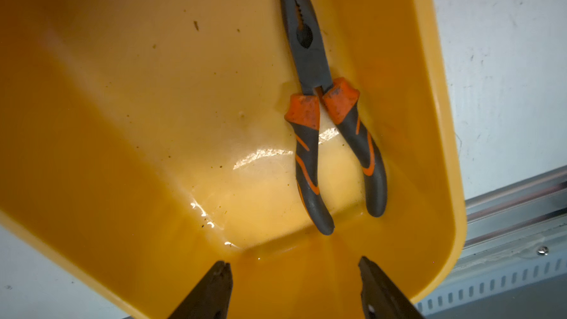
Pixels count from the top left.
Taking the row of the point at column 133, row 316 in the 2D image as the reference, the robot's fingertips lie above it.
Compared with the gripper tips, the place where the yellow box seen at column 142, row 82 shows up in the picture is higher.
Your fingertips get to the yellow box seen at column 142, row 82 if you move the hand 3 inches to the left, 3 inches up and 3 inches forward.
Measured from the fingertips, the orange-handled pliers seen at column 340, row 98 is 3 inches away.
